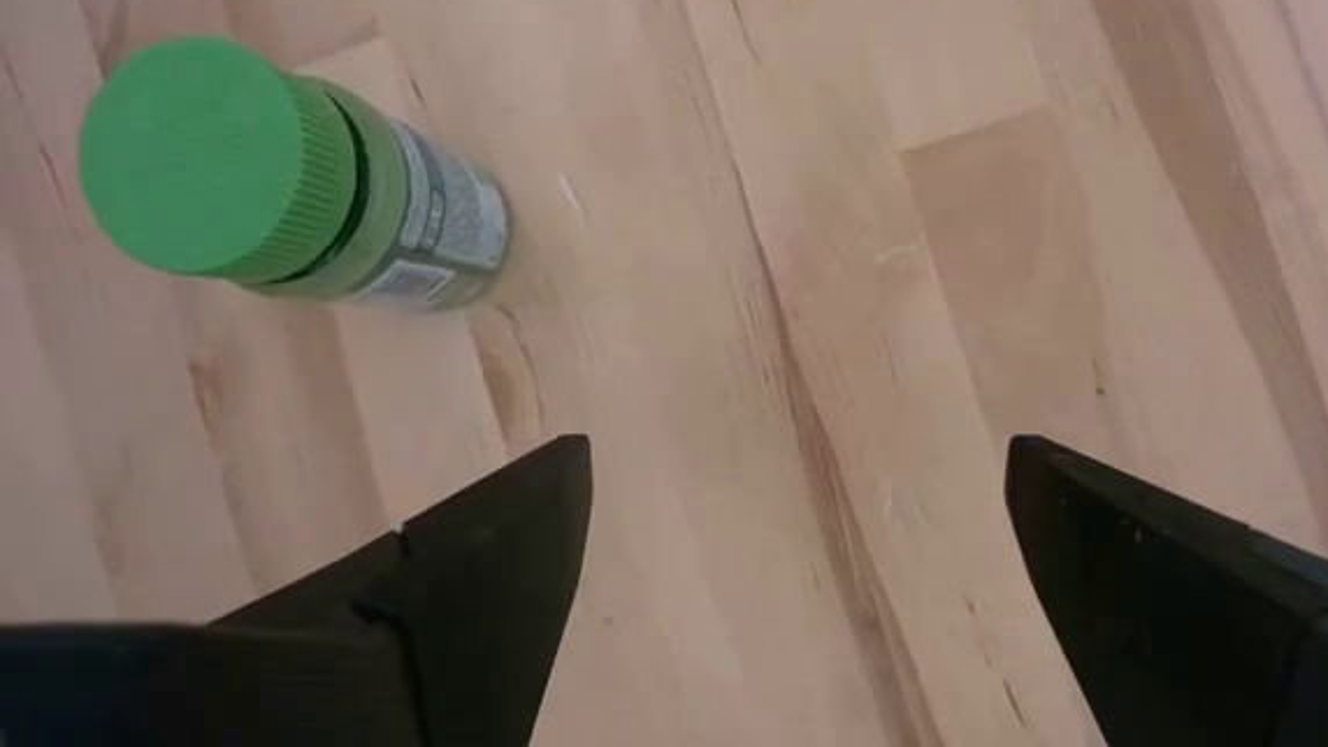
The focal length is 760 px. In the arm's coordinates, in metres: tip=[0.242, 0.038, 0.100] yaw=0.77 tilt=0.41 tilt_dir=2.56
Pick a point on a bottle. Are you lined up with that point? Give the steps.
Bottle: at (261, 186)
Spot straight below the gripper: (809, 412)
Offset right in the image ≈ -0.095 m
Offset up in the image ≈ 0.045 m
Image right, in the arm's axes = (cos(yaw), sin(yaw)) = (cos(0.77), sin(0.77)) = (0.718, 0.696)
Image up, in the arm's axes = (-sin(yaw), cos(yaw)) = (-0.696, 0.718)
Move = offset right × image right + offset up × image up = -0.095 × (0.718, 0.696) + 0.045 × (-0.696, 0.718) = (-0.100, -0.034) m
Goal = tip + move = (0.242, 0.038) + (-0.100, -0.034) = (0.142, 0.004) m
Length of the move = √((-0.100)² + (-0.034)²) = 0.106 m
Lined up (within 0.02 m)? 0.106 ≥ 0.02, so no
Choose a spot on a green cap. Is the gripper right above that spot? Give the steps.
Green cap: at (219, 154)
Spot straight below the gripper: (809, 412)
Offset right in the image ≈ -0.103 m
Offset up in the image ≈ 0.051 m
Image right, in the arm's axes = (cos(yaw), sin(yaw)) = (cos(0.77), sin(0.77)) = (0.718, 0.696)
Image up, in the arm's axes = (-sin(yaw), cos(yaw)) = (-0.696, 0.718)
Move = offset right × image right + offset up × image up = -0.103 × (0.718, 0.696) + 0.051 × (-0.696, 0.718) = (-0.109, -0.035) m
Goal = tip + move = (0.242, 0.038) + (-0.109, -0.035) = (0.133, 0.003) m
Length of the move = √((-0.109)² + (-0.035)²) = 0.114 m
Lined up (within 0.02 m)? 0.114 ≥ 0.02, so no
